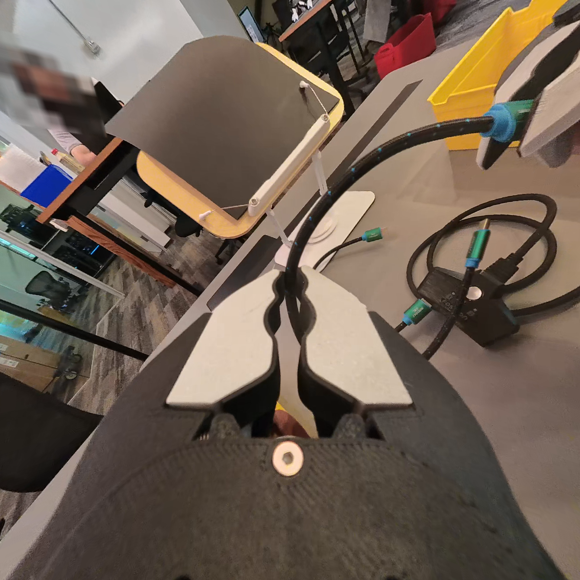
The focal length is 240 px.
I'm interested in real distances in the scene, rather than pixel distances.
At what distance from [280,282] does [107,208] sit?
13.575ft

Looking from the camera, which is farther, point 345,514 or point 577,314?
point 577,314

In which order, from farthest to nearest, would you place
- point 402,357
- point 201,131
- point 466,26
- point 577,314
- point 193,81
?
point 466,26 > point 193,81 > point 201,131 > point 577,314 > point 402,357

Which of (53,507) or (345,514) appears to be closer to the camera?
(345,514)

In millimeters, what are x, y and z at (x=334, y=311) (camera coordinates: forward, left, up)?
(94, -17, -8)

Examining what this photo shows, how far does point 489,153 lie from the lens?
0.12 meters

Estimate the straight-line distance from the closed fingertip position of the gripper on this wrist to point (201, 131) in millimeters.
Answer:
413

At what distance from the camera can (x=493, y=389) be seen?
24.0 cm

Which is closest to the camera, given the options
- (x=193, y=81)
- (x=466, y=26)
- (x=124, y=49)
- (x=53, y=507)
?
(x=193, y=81)

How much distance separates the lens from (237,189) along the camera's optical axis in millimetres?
402

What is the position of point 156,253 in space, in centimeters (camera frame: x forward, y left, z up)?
(396.5, 216.8, 59.8)

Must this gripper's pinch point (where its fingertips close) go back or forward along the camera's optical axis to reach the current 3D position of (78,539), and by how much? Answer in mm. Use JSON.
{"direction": "back", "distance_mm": 103}

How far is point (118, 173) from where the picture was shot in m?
1.39

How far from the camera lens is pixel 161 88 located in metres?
0.47

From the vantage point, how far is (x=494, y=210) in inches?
13.30

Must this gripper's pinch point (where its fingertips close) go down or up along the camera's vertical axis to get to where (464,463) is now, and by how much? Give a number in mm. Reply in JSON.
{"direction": "down", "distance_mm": 47}

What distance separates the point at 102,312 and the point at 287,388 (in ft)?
15.53

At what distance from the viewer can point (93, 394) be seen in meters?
2.45

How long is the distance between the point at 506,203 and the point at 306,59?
323.0 cm

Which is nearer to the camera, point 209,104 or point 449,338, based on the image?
point 449,338

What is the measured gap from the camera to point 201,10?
3.88 m

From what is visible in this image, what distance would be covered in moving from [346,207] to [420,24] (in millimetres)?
2715

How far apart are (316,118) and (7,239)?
13.912 feet

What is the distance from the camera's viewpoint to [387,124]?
2.083 feet

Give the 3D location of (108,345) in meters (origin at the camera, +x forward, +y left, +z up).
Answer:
(1.599, 1.194, -0.364)

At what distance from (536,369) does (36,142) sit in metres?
4.35

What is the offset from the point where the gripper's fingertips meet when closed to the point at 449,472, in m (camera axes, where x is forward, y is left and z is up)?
(-0.093, -0.032, -0.048)
